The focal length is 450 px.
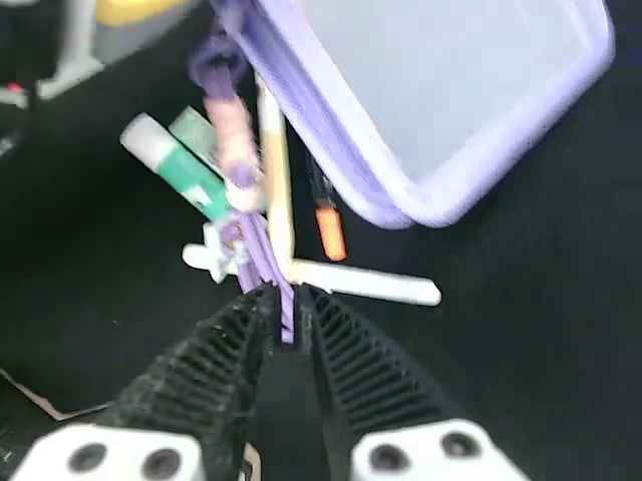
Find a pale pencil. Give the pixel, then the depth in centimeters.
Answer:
(273, 190), 23.5 centimeters

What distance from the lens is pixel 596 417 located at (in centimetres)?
28.8

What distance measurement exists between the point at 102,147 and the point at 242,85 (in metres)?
0.079

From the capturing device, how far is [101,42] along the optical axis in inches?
9.04

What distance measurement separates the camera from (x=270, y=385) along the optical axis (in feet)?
0.851

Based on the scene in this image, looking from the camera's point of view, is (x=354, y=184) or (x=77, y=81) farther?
(x=77, y=81)

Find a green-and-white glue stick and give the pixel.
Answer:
(181, 165)

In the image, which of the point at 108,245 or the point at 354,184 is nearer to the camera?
the point at 354,184

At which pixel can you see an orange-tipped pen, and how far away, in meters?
(326, 225), 0.250 meters

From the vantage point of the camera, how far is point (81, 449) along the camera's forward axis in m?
0.074

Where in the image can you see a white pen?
(351,281)

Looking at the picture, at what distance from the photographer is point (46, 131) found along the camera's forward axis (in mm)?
231

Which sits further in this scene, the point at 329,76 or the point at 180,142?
the point at 180,142

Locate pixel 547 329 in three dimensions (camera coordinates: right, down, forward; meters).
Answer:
(0.141, 0.057, 0.279)

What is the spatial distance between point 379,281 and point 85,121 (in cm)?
17.8

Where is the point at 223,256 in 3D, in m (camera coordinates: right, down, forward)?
(-0.048, 0.011, 0.237)

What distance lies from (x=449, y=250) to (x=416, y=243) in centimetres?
2.1

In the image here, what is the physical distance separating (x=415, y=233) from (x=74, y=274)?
0.612ft

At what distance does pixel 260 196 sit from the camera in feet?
0.769

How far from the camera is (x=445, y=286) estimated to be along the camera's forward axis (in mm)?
268

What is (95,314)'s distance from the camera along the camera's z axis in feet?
0.796

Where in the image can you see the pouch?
(441, 90)
